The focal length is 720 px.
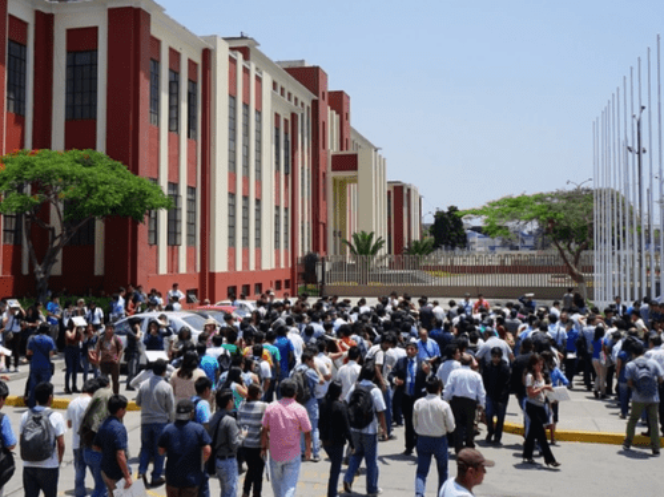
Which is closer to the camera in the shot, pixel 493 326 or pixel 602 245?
pixel 493 326

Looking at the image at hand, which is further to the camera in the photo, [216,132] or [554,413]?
[216,132]

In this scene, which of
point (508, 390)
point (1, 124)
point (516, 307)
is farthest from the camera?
point (1, 124)

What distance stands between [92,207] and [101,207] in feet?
0.96

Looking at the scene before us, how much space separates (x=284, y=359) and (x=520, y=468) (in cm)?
419

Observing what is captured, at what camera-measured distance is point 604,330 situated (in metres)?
14.8

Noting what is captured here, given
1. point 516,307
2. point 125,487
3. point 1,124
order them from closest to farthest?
point 125,487, point 516,307, point 1,124

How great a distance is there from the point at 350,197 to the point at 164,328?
149ft

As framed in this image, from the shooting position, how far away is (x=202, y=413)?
7.92 metres

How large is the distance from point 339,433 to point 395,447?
3114mm

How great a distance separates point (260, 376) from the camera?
33.4ft

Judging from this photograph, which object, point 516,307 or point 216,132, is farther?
point 216,132

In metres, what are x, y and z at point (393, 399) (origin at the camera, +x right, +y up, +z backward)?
(1.02, -2.53, -12.10)

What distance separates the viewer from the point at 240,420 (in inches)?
320

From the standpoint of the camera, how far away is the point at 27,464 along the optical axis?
699 cm

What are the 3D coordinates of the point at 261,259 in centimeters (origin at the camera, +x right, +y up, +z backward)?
(-383, -61, -3915)

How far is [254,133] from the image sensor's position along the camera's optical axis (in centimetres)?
3836

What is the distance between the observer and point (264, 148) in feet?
130

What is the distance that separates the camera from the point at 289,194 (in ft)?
148

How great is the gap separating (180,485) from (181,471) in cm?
16

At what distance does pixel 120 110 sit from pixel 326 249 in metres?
29.0

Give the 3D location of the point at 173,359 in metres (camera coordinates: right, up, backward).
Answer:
(-2.78, -1.95, -12.62)

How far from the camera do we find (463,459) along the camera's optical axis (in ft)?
16.0
